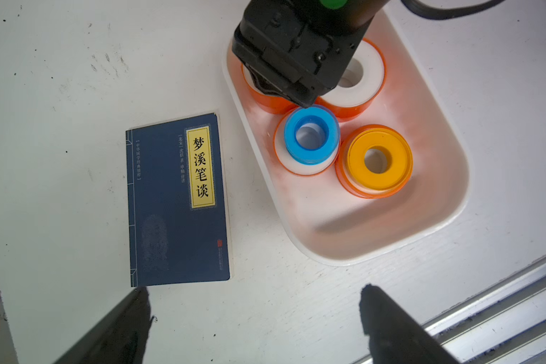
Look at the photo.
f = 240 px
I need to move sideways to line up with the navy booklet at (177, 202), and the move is 10 cm to the left.
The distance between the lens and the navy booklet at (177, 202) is 29 cm.
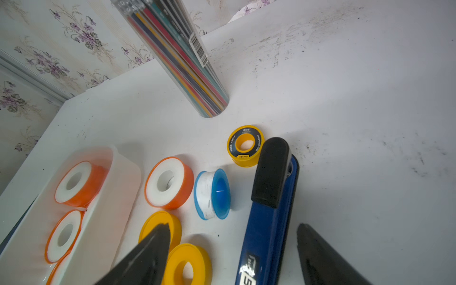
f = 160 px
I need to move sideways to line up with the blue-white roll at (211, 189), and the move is 2 cm to the left.
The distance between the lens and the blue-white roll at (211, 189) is 17 cm.
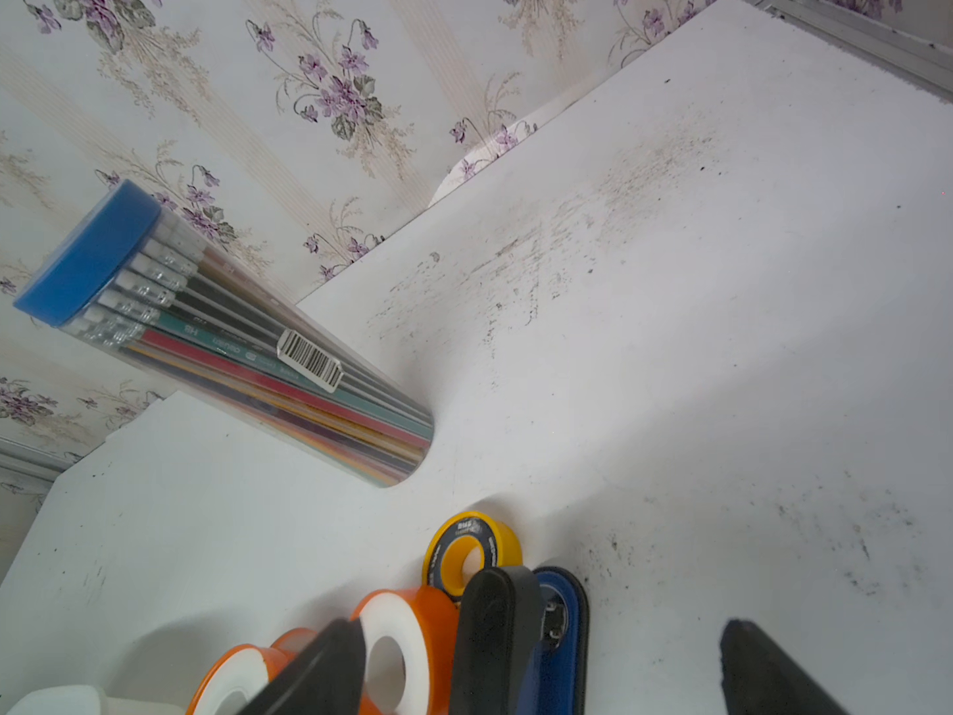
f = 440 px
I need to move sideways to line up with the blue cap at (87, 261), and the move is 18 cm to the left.
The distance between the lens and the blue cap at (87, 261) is 18 cm.
